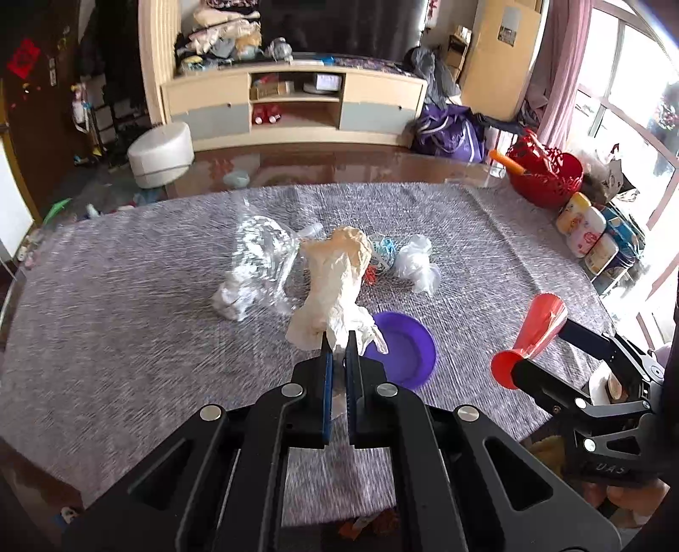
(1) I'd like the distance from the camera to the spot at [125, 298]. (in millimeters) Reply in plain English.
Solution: Looking through the camera, the spot at [125, 298] is about 218 millimeters away.
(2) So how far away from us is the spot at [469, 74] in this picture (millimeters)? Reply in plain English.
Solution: The distance from the camera to the spot at [469, 74] is 1250 millimeters.
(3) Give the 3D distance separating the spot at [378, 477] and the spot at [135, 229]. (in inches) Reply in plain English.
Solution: distance from the spot at [378, 477] to the spot at [135, 229] is roughly 16.1 inches
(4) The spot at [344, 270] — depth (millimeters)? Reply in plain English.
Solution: In this image, the depth of the spot at [344, 270] is roughly 124 millimeters.
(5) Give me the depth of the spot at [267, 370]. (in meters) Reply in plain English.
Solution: The spot at [267, 370] is at a depth of 0.201 meters.
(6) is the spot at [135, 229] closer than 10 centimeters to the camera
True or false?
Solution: false
